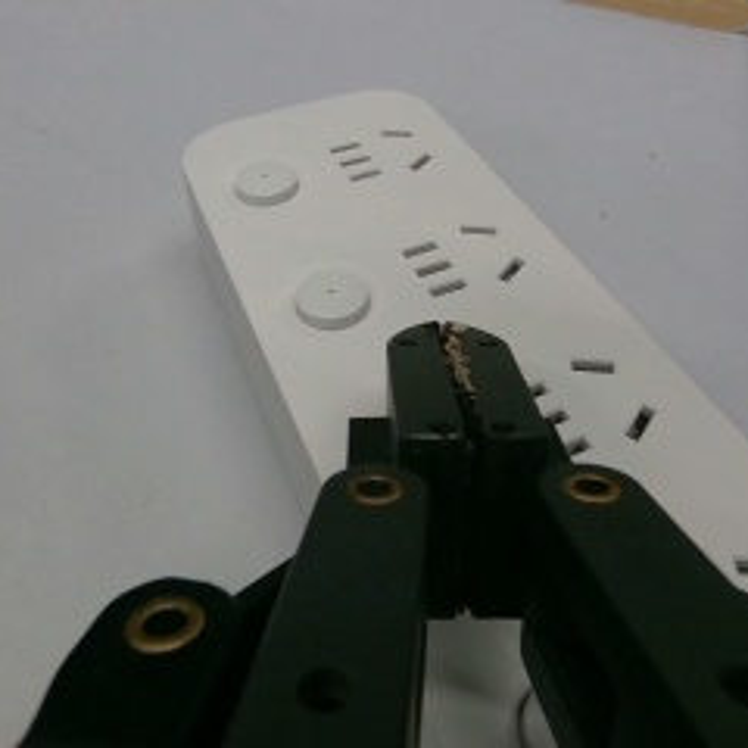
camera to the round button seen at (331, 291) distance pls 13.1 cm
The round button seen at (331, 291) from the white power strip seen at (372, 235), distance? 2.0 cm
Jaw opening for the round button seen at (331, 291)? 1.4 cm
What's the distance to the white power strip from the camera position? 14.3 cm
